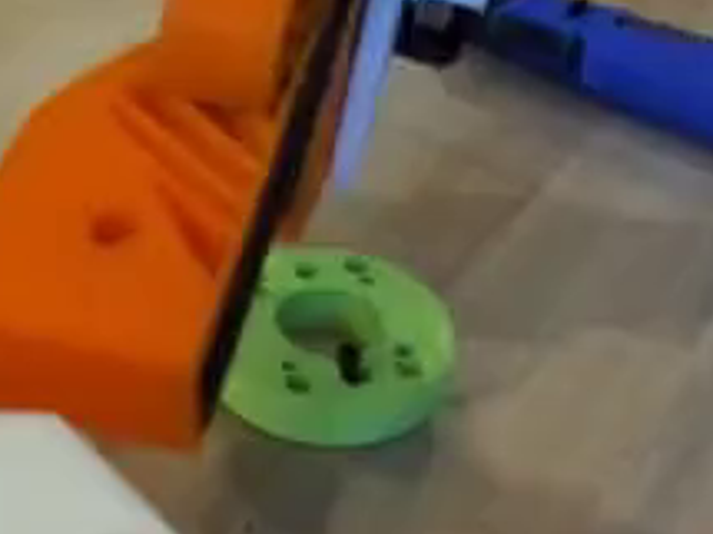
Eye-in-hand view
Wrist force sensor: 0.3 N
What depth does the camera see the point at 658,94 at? 0.578 m.
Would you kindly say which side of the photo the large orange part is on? It is on the left side of the photo.
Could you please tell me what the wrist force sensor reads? 0.3 N
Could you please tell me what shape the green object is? Round, with a hole inside
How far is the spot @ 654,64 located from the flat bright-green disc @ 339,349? 0.256 m.
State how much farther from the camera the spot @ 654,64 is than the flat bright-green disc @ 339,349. 0.172 m.
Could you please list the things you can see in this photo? There is a large orange part with a dark edge, a green disc with holes, a long blue object, and a white part in the corner, all above or on a brownish-grey surface.
